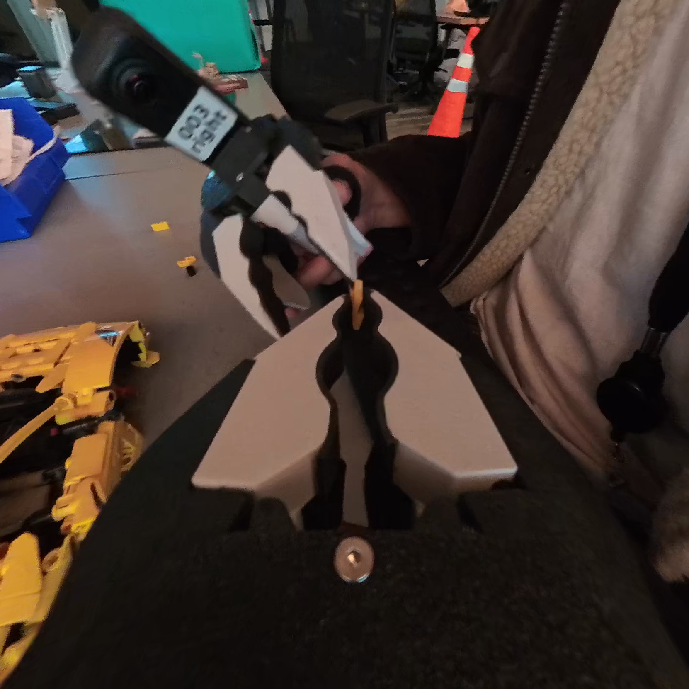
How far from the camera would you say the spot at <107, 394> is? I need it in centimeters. Maybe 19.8 cm.
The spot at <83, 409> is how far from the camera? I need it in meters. About 0.193 m from the camera.
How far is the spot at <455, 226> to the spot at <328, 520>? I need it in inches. 9.2 in or so.
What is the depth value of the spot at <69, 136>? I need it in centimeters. About 66.4 cm from the camera.
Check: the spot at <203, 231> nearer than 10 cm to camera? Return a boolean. False
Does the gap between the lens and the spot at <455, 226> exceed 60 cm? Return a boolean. False
